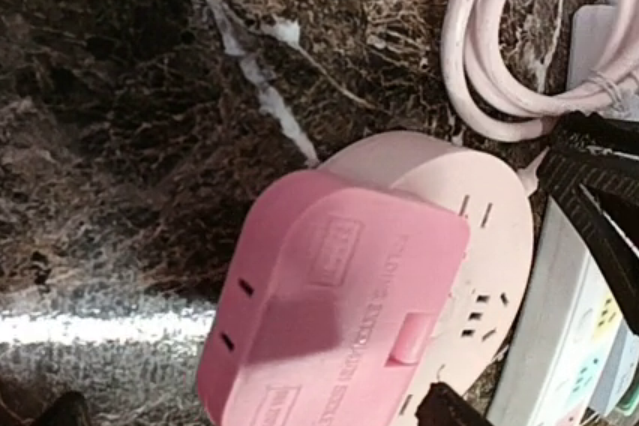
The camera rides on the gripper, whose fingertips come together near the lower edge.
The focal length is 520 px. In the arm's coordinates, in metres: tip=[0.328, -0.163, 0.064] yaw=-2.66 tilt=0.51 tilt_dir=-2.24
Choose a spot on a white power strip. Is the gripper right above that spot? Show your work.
White power strip: pixel (569, 321)
Spot straight below the gripper: (244, 400)
Offset right in the picture ≈ 0.165 m
Offset up in the picture ≈ -0.049 m, ignoring height (the point only appears above the landing spot because of the viewpoint)
Picture right, in the arm's axes = (cos(yaw), sin(yaw)) = (cos(-2.66), sin(-2.66)) = (-0.886, -0.463)
Picture up, in the arm's axes = (-sin(yaw), cos(yaw)) = (0.463, -0.886)
Move = offset right * picture right + offset up * picture up = 0.165 * (-0.886, -0.463) + (-0.049) * (0.463, -0.886) = (-0.169, -0.033) m
Target = tip + move = (0.328, -0.163) + (-0.169, -0.033) = (0.159, -0.196) m
Distance to move = sqrt((-0.169)^2 + (-0.033)^2) = 0.172 m
Lined up (within 0.02 m)? 0.172 >= 0.02, so no
